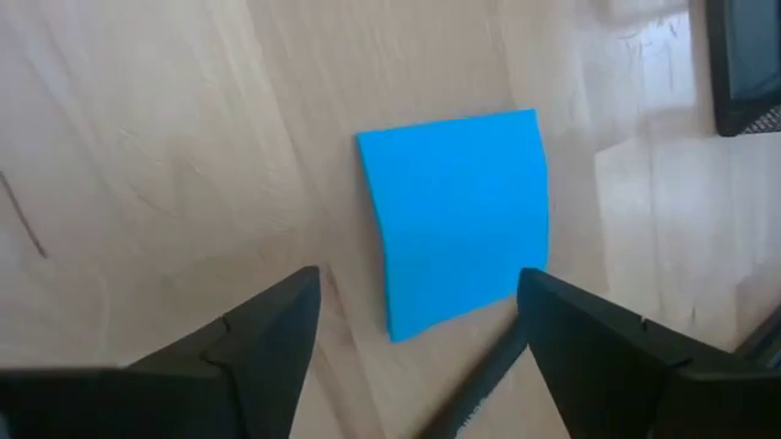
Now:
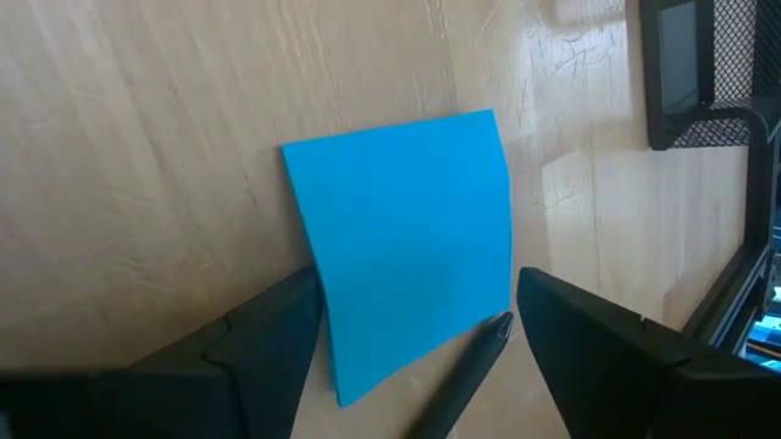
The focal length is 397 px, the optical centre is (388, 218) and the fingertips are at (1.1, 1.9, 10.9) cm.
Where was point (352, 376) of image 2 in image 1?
[405, 320]
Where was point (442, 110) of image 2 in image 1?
[495, 106]
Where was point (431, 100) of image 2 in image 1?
[486, 98]
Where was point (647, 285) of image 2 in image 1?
[717, 271]
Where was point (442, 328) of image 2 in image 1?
[482, 293]
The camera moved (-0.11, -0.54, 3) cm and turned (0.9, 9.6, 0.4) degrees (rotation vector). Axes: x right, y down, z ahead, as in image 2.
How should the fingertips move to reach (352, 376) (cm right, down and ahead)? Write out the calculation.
In image 1: (405, 320)
Lens distortion: small
With the camera's turn undone = (405, 320) rotated by (-0.9, -9.6, -0.4) degrees = (339, 328)
Parallax in y = 328 - 376 = -48 px
Pixels from centre = 328 - 218 = 110 px
Depth = (focal length · move down - pixels from centre · move ahead) / parallax = (397 · (-0.54) - 110 · 3) / (-48) = (-214.38 - 330) / (-48) = -544.38 / (-48) = 11.3 cm
Right of the camera = (x - centre x) · depth / focal length = (352 - 388) · 11.3 / 397 = -1.0 cm
Down from the camera = (y - centre y) · depth / focal length = (376 - 218) · 11.3 / 397 = 4.5 cm
From the fingertips = (right, down, depth) - fingertips = (-1.0, 4.5, 11.3) - (1.1, 1.9, 10.9) = (-2.1, 2.6, 0.4) cm
Would closing now pinch that exact spot? no
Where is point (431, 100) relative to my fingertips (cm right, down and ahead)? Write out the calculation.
In image 1: (486, 98)
Lens distortion: small, but there's too little parallax to triangulate reliably
Estimated depth ≈ 12.6 cm
Right of the camera = (x - centre x) · depth / focal length = (431 - 388) · 12.6 / 397 = 1.4 cm
Down from the camera = (y - centre y) · depth / focal length = (100 - 218) · 12.6 / 397 = -3.7 cm
From the fingertips = (right, down, depth) - fingertips = (1.4, -3.7, 12.6) - (1.1, 1.9, 10.9) = (0.3, -5.6, 1.7) cm
Would closing now pinch that exact spot? no
